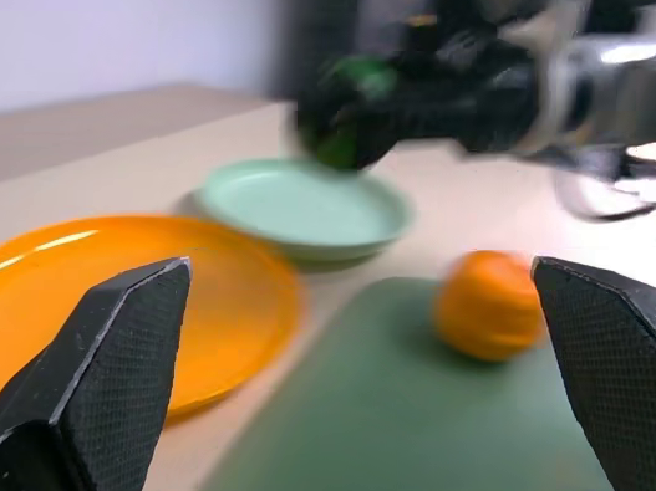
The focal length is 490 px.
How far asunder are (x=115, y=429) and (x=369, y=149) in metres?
0.168

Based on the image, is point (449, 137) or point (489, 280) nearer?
point (449, 137)

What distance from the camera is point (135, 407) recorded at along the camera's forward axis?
0.239 feet

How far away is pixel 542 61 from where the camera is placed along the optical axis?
0.235m

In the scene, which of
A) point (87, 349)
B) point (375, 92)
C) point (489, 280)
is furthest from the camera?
point (489, 280)

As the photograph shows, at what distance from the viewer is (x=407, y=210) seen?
43.6 centimetres

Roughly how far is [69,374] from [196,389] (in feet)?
0.646

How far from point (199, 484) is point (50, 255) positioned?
0.203m

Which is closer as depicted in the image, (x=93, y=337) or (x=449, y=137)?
(x=93, y=337)

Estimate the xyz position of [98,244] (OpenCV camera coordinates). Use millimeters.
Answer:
(-164, -1, 348)

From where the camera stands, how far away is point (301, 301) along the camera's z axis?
0.334 meters

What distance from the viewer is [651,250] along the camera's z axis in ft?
1.654

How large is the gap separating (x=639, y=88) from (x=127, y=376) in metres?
0.289

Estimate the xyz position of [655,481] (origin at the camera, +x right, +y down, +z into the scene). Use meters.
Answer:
(0.043, 0.031, 0.066)

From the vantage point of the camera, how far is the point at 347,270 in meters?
0.383

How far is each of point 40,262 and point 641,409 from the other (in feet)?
1.126

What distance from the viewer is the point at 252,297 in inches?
12.58

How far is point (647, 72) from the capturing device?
0.255 m

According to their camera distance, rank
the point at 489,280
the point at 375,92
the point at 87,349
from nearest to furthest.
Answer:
1. the point at 87,349
2. the point at 375,92
3. the point at 489,280

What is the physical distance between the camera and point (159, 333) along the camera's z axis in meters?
0.084

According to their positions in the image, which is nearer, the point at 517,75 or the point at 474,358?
the point at 517,75

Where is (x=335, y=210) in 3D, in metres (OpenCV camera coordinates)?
(0.007, -0.034, 0.472)
